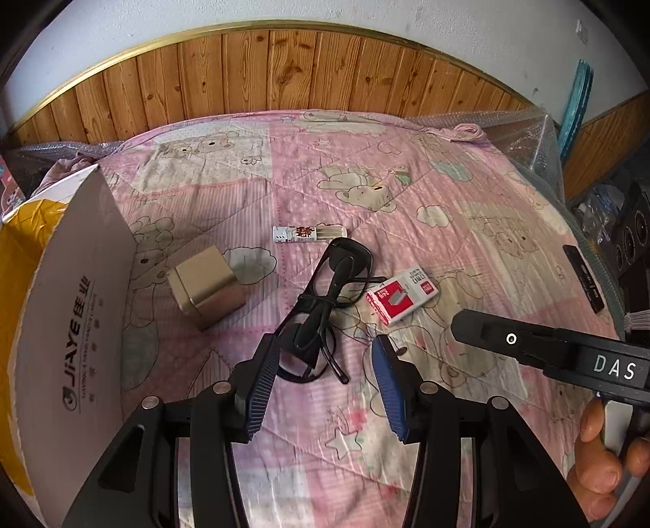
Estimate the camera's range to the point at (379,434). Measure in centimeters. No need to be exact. I'd say 17 centimeters.
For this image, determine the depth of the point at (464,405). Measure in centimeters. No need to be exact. Depth: 7 centimeters.
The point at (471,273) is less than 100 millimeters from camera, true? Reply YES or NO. NO
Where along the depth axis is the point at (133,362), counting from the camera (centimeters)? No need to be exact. Roughly 17 centimeters.
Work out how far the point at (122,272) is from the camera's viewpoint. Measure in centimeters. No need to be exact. 20 centimeters, roughly.
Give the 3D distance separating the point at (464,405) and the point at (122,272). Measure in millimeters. I get 295 millimeters.
